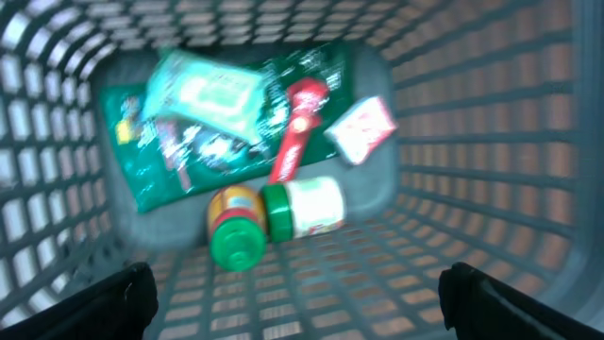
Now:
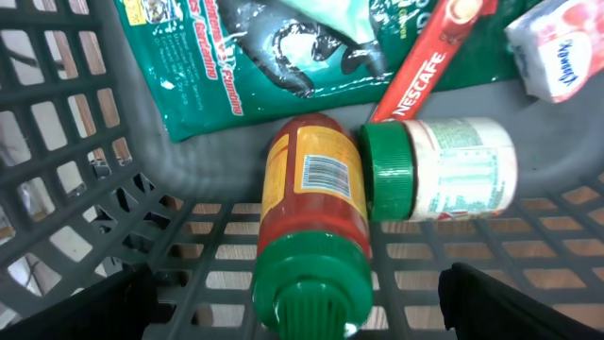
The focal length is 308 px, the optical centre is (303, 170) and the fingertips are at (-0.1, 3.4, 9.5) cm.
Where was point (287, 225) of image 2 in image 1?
[223, 218]
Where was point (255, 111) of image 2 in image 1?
[197, 186]
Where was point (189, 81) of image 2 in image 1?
[154, 173]
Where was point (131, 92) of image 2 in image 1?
[112, 183]
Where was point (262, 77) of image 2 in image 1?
[202, 166]
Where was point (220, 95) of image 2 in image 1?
[175, 178]
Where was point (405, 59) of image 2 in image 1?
[279, 150]
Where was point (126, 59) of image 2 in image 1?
[111, 164]
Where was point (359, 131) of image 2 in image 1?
[260, 191]
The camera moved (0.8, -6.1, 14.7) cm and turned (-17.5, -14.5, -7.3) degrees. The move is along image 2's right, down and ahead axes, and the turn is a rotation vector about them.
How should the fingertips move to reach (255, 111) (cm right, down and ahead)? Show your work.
Match in image 1: (197, 186)
Lens distortion: small
With the camera's turn undone = (197, 186) rotated by (17.5, 14.5, 7.3) degrees = (282, 83)
Disparity in y = 83 - 111 = -28 px
Pixels from centre = 83 - 170 = -87 px
Depth = (focal length * move down - pixels from centre * move ahead) / disparity = (308 * (-6.1) - (-87) * 14.7) / (-28) = (-1878.8 - (-1278.9)) / (-28) = -599.9 / (-28) = 21.4 cm
Right of the camera = (x - centre x) * depth / focal length = (255 - 303) * 21.4 / 308 = -3.3 cm
Down from the camera = (y - centre y) * depth / focal length = (111 - 170) * 21.4 / 308 = -4.1 cm
Offset = (right, down, depth) - fingertips = (-3.3, -4.1, 21.4) - (-0.1, 3.4, 9.5) = (-3.2, -7.5, 11.9) cm
If I closed now, would that point be between the fingertips? no
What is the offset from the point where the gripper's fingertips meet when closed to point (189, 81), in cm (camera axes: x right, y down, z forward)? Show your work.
Match in image 1: (154, 173)
Lens distortion: small
With the camera's turn undone = (154, 173) rotated by (17.5, 14.5, 7.3) degrees = (243, 66)
Disparity in x = 243 - 189 = 54 px
Pixels from centre = 243 - 303 = -60 px
Depth = (focal length * move right - pixels from centre * move ahead) / disparity = (308 * 0.8 - (-60) * 14.7) / 54 = (246.4 - (-882)) / 54 = 1128.4 / 54 = 20.9 cm
Right of the camera = (x - centre x) * depth / focal length = (189 - 303) * 20.9 / 308 = -7.7 cm
Down from the camera = (y - centre y) * depth / focal length = (81 - 170) * 20.9 / 308 = -6.0 cm
Offset = (right, down, depth) - fingertips = (-7.7, -6.0, 20.9) - (-0.1, 3.4, 9.5) = (-7.6, -9.4, 11.4) cm
If I closed now, would that point be between the fingertips? no
